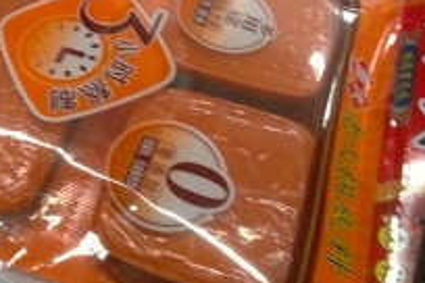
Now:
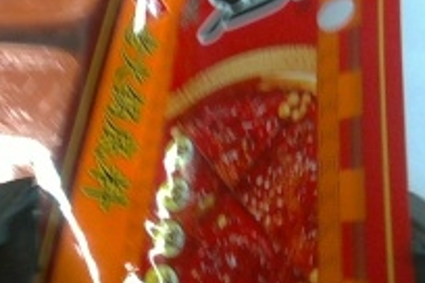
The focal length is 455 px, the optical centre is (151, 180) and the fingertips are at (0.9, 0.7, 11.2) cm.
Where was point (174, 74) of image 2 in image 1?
[381, 164]
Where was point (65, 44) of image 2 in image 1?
[300, 119]
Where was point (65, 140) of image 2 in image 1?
[308, 208]
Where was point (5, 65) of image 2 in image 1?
[250, 126]
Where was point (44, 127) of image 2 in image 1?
[290, 194]
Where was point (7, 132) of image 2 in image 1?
[259, 191]
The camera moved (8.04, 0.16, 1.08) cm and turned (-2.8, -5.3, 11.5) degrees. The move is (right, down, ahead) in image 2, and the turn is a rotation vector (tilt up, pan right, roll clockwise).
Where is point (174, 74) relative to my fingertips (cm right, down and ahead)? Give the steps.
Same point in image 1: (381, 164)
Lens distortion: small
Without the rotation = (381, 164) rotated by (2.8, 5.3, -11.5) degrees = (427, 88)
Disparity in x = 427 - 174 = 253 px
Pixels from centre = 427 - 151 = 276 px
Depth = (focal length * move right - pixels from centre * move ahead) / disparity = (455 * 8.04 - 276 * 1.08) / 253 = (3658.2 - 298.08) / 253 = 3360.12 / 253 = 13.3 cm
Right of the camera = (x - centre x) * depth / focal length = (174 - 151) * 13.3 / 455 = 0.7 cm
Down from the camera = (y - centre y) * depth / focal length = (74 - 180) * 13.3 / 455 = -3.1 cm
Offset = (right, down, depth) - fingertips = (0.7, -3.1, 13.3) - (0.9, 0.7, 11.2) = (-0.2, -3.8, 2.1) cm
Between the fingers? no
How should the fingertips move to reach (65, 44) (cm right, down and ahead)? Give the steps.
Same point in image 1: (300, 119)
Lens distortion: small
Without the rotation = (300, 119) rotated by (2.8, 5.3, -11.5) degrees = (331, 60)
Disparity in x = 331 - 65 = 266 px
Pixels from centre = 331 - 151 = 180 px
Depth = (focal length * move right - pixels from centre * move ahead) / disparity = (455 * 8.04 - 180 * 1.08) / 266 = (3658.2 - 194.4) / 266 = 3463.8 / 266 = 13.0 cm
Right of the camera = (x - centre x) * depth / focal length = (65 - 151) * 13.0 / 455 = -2.5 cm
Down from the camera = (y - centre y) * depth / focal length = (44 - 180) * 13.0 / 455 = -3.9 cm
Offset = (right, down, depth) - fingertips = (-2.5, -3.9, 13.0) - (0.9, 0.7, 11.2) = (-3.4, -4.6, 1.8) cm
Between the fingers? no
